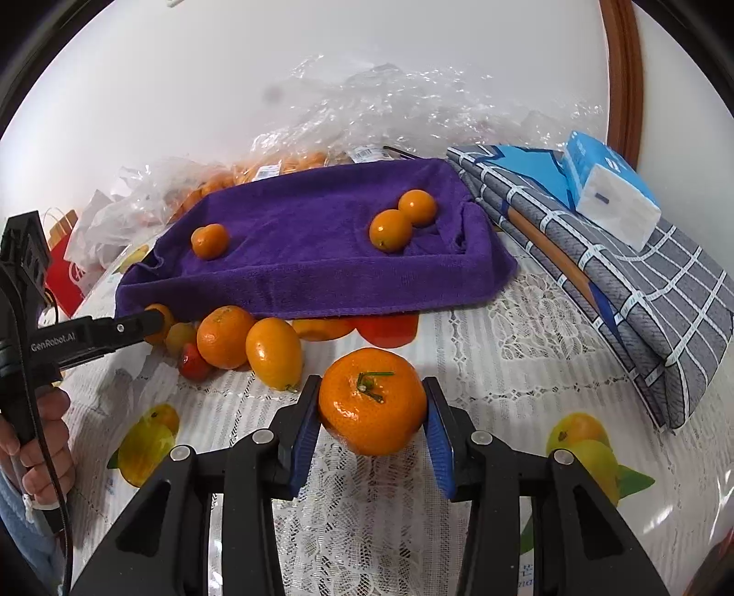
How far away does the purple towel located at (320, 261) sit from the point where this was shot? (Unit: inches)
Its depth is about 6.5 in.
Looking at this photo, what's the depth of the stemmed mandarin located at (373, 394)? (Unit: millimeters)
Looks like 99 mm.
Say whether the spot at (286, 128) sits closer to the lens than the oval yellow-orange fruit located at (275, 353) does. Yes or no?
No.
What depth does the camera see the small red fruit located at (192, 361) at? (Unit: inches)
About 5.8 in from the camera.
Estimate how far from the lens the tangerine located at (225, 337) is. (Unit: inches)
Close to 5.9 in.
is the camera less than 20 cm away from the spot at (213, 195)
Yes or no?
No.
